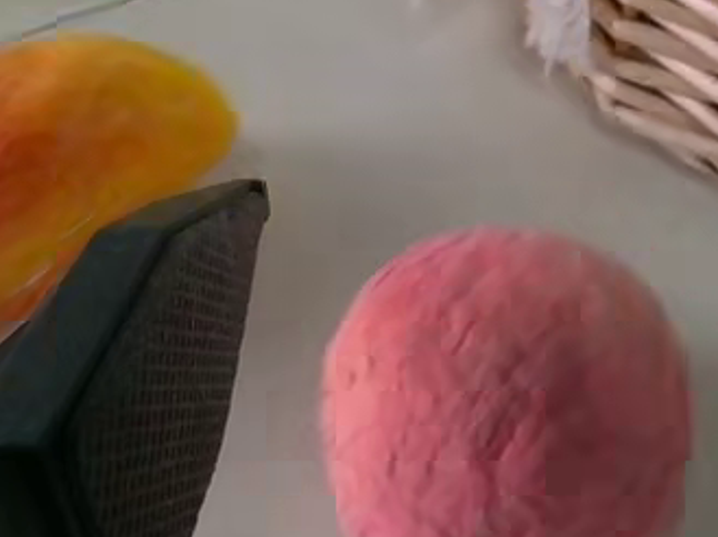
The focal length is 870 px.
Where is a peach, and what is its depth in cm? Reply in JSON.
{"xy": [507, 442], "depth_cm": 10.9}
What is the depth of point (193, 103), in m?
0.185
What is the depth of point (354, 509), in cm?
11.7
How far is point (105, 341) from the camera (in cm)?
6.4
